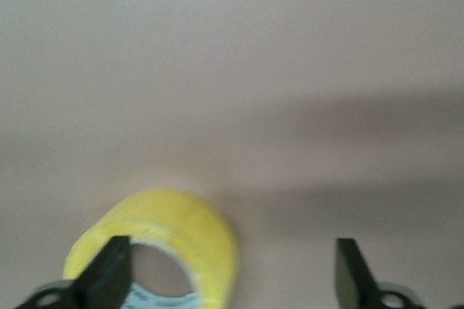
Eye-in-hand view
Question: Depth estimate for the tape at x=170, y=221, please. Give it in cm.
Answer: Looks like 24.4 centimetres.

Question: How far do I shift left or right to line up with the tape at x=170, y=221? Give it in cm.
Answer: I'd say 4.5 centimetres left.

